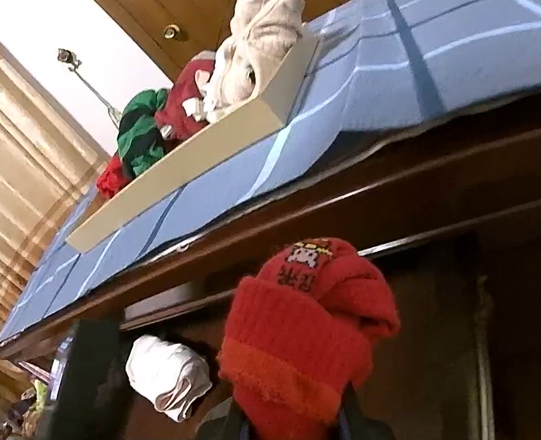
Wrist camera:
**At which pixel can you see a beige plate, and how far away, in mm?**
I don't see any beige plate in this image.

